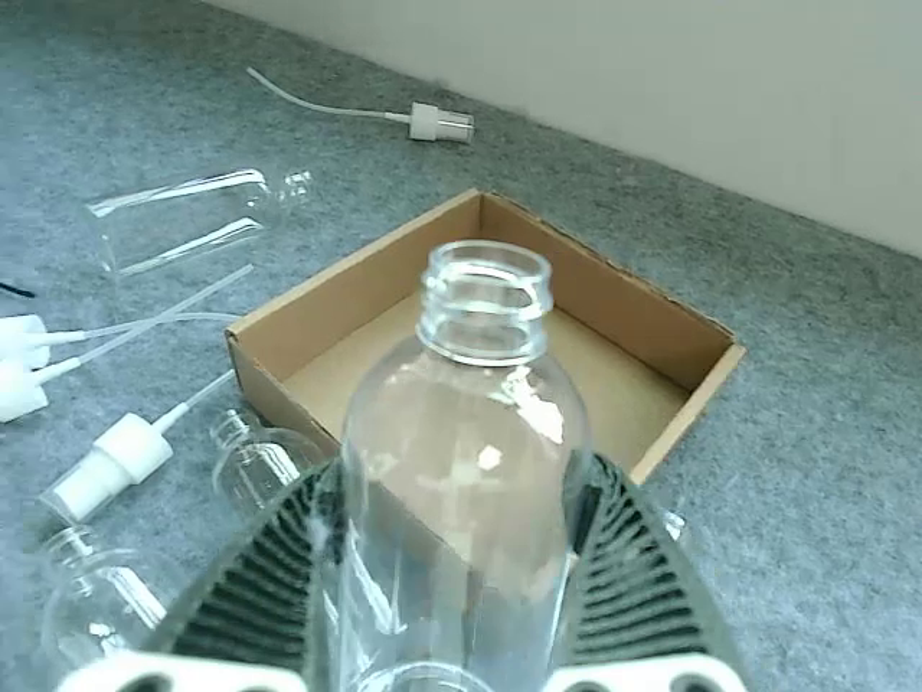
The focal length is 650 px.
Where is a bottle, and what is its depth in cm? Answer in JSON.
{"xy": [466, 433], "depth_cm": 9.9}
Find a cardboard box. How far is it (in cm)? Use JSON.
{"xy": [644, 359], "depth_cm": 31.6}
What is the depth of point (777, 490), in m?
0.282
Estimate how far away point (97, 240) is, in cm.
33.3
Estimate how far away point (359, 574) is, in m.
0.112
